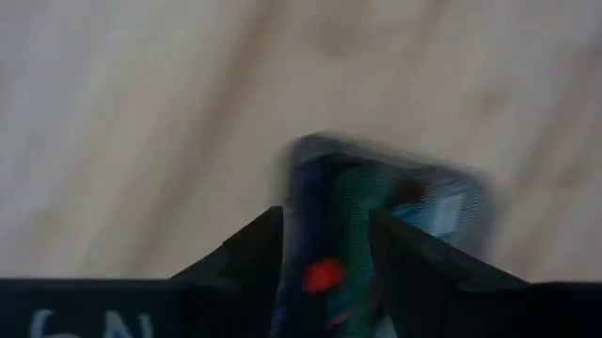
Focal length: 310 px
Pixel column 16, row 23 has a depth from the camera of 263 mm.
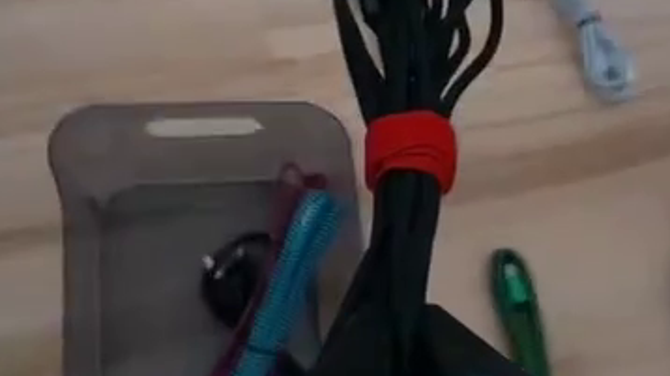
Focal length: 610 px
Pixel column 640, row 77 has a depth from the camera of 455 mm.
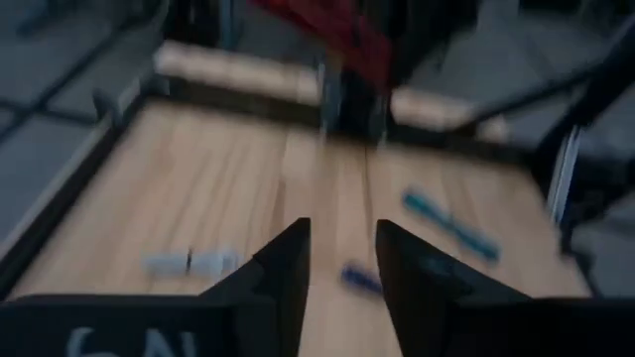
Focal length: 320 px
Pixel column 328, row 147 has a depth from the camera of 566 mm.
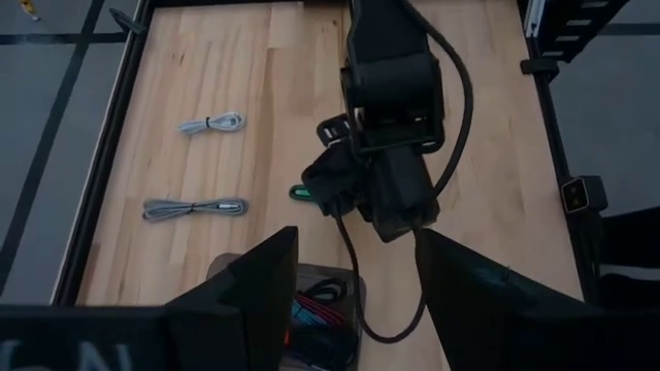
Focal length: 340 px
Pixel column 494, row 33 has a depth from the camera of 608 mm.
